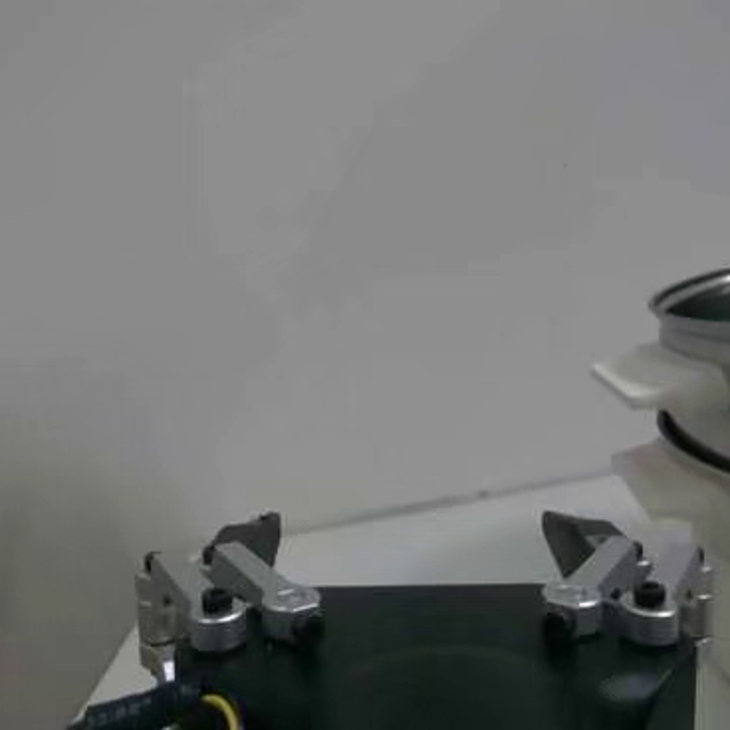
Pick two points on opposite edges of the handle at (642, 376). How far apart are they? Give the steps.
Actual span ≈ 6.5 cm
Edges: (598, 376), (725, 376)
Apparent span = 725 - 598 = 127 px
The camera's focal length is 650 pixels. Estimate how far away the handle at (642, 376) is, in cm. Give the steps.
Depth = focal length × actual span / apparent span = 650 × 6.5 / 127 = 33.3 cm
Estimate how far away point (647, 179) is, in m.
0.637
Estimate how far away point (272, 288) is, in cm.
66.4
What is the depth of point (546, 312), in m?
0.665
